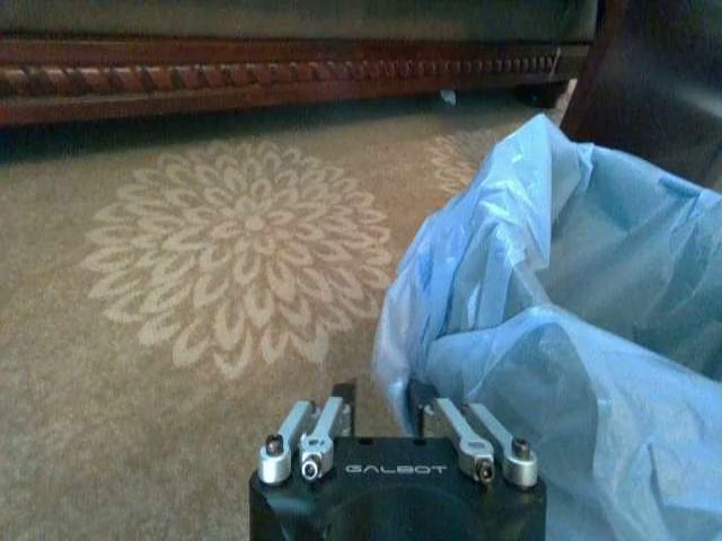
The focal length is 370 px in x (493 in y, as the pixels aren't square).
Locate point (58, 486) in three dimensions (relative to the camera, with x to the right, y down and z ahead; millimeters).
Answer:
(-266, 137, 315)

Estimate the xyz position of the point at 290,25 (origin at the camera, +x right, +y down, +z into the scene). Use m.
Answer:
(-0.131, -0.323, 0.631)

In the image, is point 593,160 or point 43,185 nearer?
point 593,160

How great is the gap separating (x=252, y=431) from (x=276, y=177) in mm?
394

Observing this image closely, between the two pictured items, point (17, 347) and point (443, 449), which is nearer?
point (443, 449)

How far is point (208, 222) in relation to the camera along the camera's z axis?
0.563 m

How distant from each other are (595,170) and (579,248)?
0.138ft

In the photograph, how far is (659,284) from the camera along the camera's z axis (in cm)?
25.4

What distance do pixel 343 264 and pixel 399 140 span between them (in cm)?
39.1

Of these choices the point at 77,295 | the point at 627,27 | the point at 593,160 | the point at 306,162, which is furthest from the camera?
the point at 306,162

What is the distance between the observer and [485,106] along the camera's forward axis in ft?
3.666

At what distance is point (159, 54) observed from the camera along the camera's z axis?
54.1cm

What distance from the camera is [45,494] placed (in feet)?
1.016

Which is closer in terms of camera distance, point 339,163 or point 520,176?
point 520,176

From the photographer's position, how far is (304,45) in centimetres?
65.8

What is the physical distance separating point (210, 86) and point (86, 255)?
267 mm

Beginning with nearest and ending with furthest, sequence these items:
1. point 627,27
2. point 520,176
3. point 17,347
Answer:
1. point 520,176
2. point 17,347
3. point 627,27

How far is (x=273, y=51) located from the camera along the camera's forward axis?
63.0cm

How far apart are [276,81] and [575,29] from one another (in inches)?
36.39

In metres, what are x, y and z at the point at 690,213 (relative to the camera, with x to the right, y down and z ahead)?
(0.218, -0.031, 0.246)

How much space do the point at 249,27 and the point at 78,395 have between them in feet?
1.533

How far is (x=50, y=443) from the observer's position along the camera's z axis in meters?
0.334

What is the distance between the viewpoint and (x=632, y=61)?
0.585 meters
